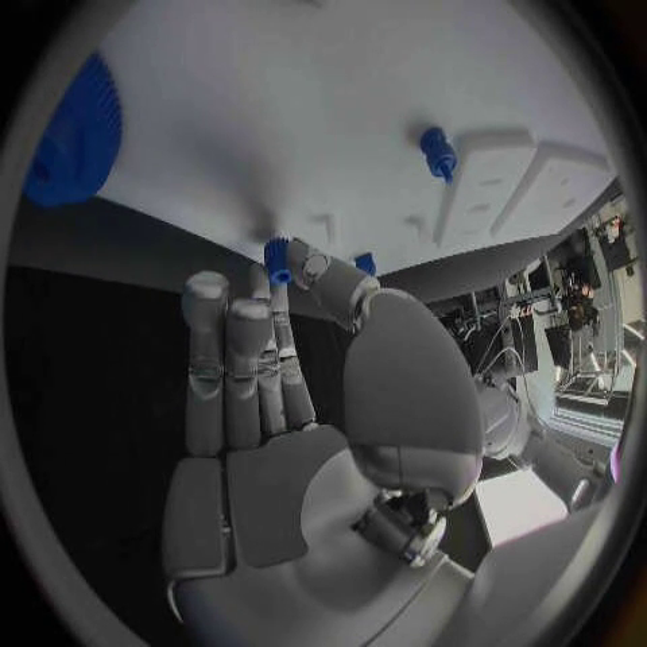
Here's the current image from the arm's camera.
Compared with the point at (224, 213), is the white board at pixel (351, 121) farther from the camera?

no

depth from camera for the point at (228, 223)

about 10.2 cm

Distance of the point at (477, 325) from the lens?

about 88.1 cm

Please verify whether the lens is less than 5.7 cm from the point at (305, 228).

no

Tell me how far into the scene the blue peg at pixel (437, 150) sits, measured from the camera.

about 5.6 cm

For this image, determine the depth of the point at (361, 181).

about 8.9 cm

